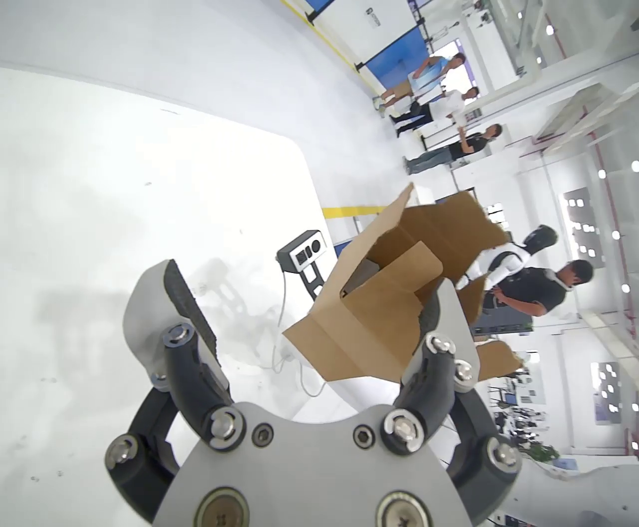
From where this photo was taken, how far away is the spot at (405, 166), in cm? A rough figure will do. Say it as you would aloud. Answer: Four hundred sixty-one centimetres.
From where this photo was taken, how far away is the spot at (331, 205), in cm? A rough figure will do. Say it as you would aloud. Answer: Two hundred fourteen centimetres.
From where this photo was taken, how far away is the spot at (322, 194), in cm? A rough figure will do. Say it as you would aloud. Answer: Two hundred seven centimetres.
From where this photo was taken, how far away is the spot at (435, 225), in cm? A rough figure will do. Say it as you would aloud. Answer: Fifteen centimetres.
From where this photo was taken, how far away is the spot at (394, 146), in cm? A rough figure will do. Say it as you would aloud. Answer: Four hundred forty-one centimetres.
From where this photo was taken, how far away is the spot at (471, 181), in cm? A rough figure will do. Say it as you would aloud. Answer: Five hundred ninety-nine centimetres.
